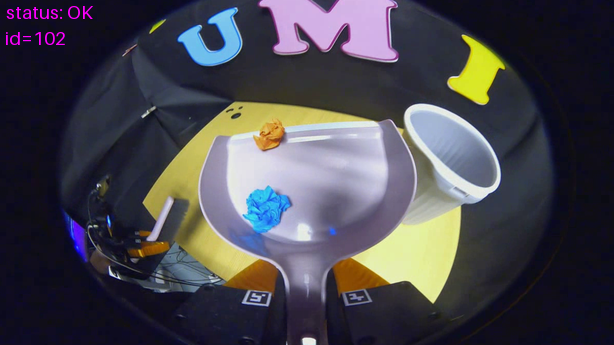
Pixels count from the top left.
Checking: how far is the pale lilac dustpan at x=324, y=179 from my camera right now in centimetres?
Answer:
About 16.8cm.
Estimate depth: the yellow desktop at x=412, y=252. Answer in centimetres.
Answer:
That's 32.4cm.
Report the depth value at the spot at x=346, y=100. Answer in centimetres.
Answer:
59.0cm or so.
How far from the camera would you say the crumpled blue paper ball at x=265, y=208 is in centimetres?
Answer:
It's 15.7cm away.
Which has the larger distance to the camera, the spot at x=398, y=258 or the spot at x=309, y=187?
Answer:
The farther one is the spot at x=398, y=258.
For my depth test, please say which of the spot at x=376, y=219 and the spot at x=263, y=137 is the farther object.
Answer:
The spot at x=263, y=137 is further.
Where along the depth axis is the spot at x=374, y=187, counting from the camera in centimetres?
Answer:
Looks like 15.6cm.
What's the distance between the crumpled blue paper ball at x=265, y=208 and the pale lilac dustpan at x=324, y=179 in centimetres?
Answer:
Estimated: 6.8cm.
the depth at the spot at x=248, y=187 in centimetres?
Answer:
17.1cm from the camera.
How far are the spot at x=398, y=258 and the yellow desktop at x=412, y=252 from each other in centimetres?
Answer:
My estimate is 4.9cm.
